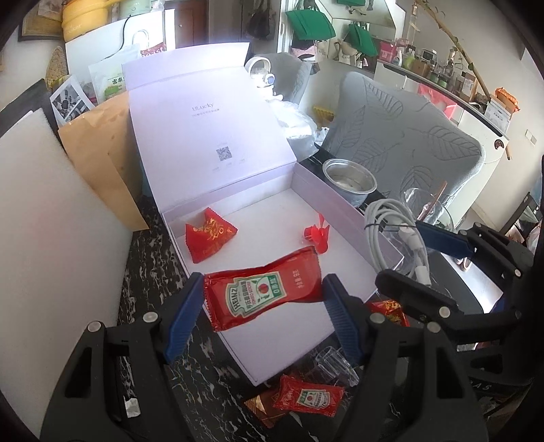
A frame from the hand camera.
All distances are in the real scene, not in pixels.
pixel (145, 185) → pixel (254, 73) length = 15.0 inches.
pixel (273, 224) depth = 12.3 inches.
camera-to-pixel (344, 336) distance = 3.0 inches.
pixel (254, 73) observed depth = 17.2 inches.
